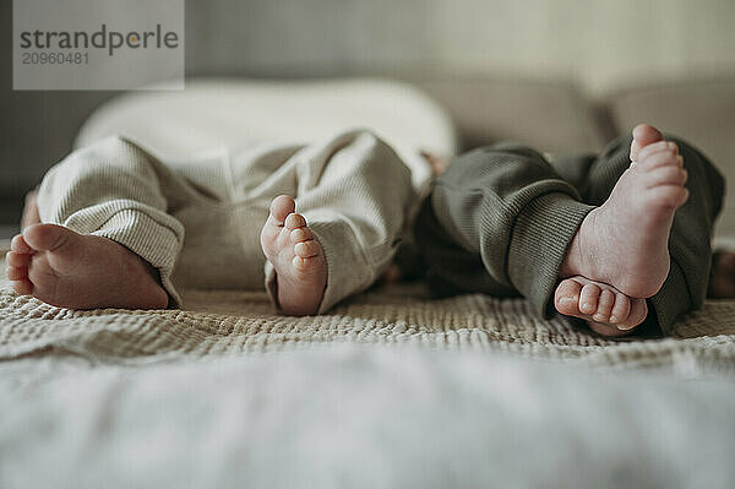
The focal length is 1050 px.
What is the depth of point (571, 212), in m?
0.522
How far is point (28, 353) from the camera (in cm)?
44.1
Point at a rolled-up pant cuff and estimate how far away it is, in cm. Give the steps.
Position in the image: (543, 246)
Endpoints: (532, 309), (559, 193)
Size in pixels = sqrt((559 - 532)**2 + (309 - 193)**2) = 119 px
Real size ~ 6.1 cm
Distance = focal length * real size / size in pixels = 1050 * 6.1 / 119 = 53.8 cm
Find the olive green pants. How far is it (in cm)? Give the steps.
Position in the image: (542, 217)
Endpoints: (417, 222), (711, 227)
Size in pixels = sqrt((711 - 417)**2 + (227 - 222)**2) = 294 px
Real size ~ 16.0 cm
Distance = focal length * real size / size in pixels = 1050 * 16.0 / 294 = 57.1 cm
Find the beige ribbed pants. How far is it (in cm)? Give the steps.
Position in the image: (237, 208)
Endpoints: (38, 201), (406, 212)
Size in pixels = sqrt((406 - 38)**2 + (212 - 201)**2) = 368 px
Real size ~ 21.8 cm
Distance = focal length * real size / size in pixels = 1050 * 21.8 / 368 = 62.2 cm
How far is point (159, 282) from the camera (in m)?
0.551
